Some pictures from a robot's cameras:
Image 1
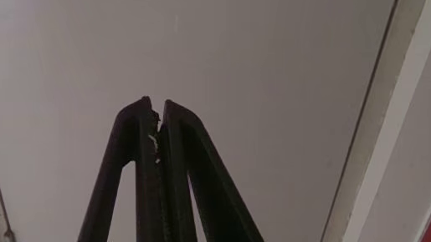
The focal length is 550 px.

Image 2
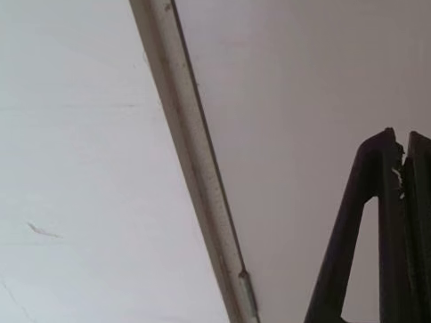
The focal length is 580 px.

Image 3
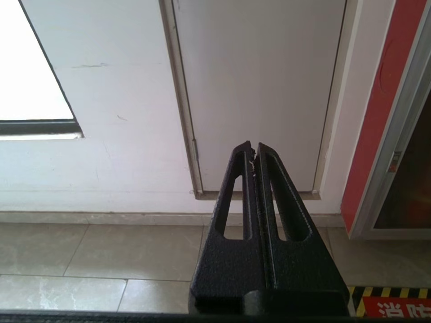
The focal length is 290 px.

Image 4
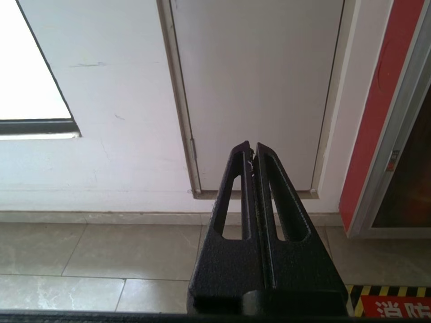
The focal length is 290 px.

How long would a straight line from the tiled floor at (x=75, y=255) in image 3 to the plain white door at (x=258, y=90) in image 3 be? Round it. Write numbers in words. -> forty-four inches
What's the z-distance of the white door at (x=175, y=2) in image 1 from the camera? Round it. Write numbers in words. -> twenty-four inches
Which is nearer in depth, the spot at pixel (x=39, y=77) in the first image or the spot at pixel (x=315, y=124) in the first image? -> the spot at pixel (x=39, y=77) in the first image
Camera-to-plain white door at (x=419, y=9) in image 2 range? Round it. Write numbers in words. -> twenty-two inches
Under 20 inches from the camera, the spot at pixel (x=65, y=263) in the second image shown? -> no
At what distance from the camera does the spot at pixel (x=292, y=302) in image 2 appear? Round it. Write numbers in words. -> thirty-six inches
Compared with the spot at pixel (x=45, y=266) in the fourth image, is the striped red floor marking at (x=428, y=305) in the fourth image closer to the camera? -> yes
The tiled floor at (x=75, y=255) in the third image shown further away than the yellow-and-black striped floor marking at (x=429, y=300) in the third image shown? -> yes
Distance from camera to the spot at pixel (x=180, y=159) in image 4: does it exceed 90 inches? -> no
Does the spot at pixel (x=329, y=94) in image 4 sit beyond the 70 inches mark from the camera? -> no
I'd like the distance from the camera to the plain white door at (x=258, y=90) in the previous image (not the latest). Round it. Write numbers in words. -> forty inches
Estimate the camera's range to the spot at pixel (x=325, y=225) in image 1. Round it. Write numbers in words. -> thirty-five inches
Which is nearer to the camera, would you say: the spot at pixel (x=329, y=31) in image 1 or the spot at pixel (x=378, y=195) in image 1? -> the spot at pixel (x=329, y=31) in image 1
